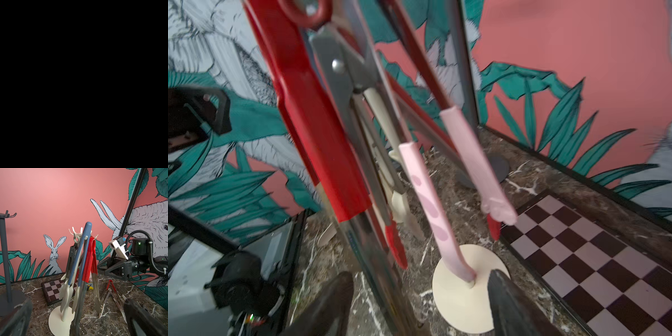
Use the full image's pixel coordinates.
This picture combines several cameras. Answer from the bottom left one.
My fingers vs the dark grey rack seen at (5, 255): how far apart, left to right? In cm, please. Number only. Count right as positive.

-28.4

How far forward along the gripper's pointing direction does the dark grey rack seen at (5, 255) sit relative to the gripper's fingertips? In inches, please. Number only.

10.3

